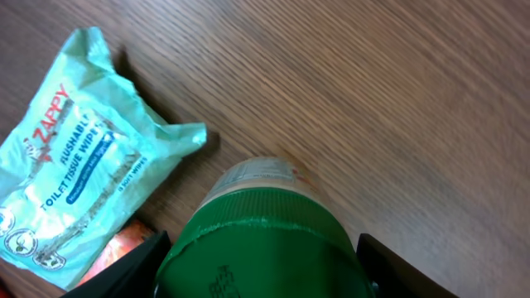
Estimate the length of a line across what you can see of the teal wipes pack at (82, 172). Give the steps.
True span ≈ 7.0 cm
Edge pixels: (22, 118), (130, 215)
Span in the image = √((130 - 22)² + (215 - 118)²) = 145 px
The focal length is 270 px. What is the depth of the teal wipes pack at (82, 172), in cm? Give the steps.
Distance from the camera = focal length × true span / span in the image = 270 × 7.0 / 145 = 13.0 cm
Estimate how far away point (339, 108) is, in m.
0.146
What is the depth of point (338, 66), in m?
0.143
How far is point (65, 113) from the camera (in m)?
0.121
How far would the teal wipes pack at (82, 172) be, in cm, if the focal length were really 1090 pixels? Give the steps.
Distance from the camera = focal length × true span / span in the image = 1090 × 7.0 / 145 = 52.6 cm
